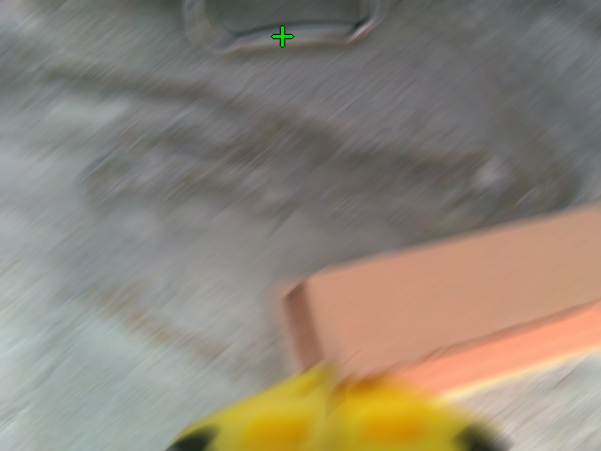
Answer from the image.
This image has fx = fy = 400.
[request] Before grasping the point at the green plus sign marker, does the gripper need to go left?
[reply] yes
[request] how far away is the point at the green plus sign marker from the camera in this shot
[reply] 21.6 cm
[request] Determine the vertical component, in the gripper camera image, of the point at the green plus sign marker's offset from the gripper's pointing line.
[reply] 8.1 cm up
